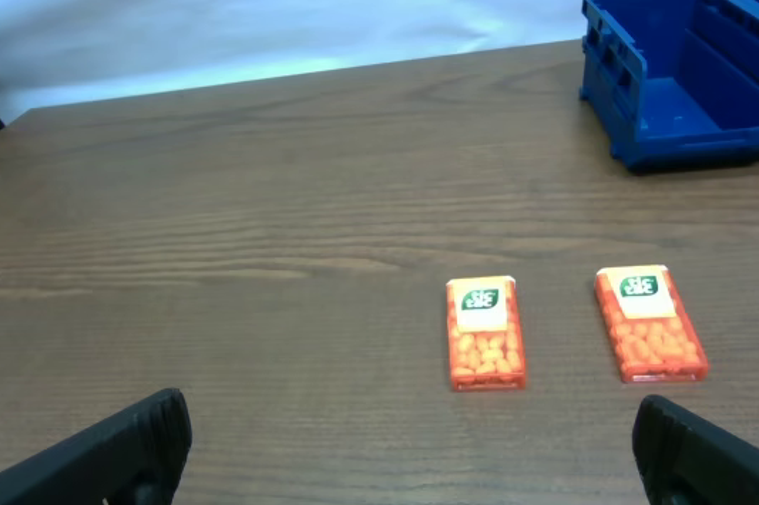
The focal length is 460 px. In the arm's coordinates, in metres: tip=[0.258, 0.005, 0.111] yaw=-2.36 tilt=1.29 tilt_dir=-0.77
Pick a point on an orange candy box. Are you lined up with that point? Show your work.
Orange candy box: pixel (657, 344)
Going straight down, the gripper lands: below the image
Offset right in the image ≈ 0.106 m
Offset up in the image ≈ 0.091 m
Image right, in the arm's axes = (cos(yaw), sin(yaw)) = (cos(-2.36), sin(-2.36)) = (-0.710, -0.704)
Image up, in the arm's axes = (-sin(yaw), cos(yaw)) = (0.704, -0.710)
Move = offset right × image right + offset up × image up = 0.106 × (-0.710, -0.704) + 0.091 × (0.704, -0.710) = (-0.011, -0.139) m
New position = tip + move = (0.258, 0.005) + (-0.011, -0.139) = (0.247, -0.134) m
Distance to move = √((-0.011)² + (-0.139)²) = 0.139 m
Lined up (within 0.02 m)? 0.139 ≥ 0.02, so no
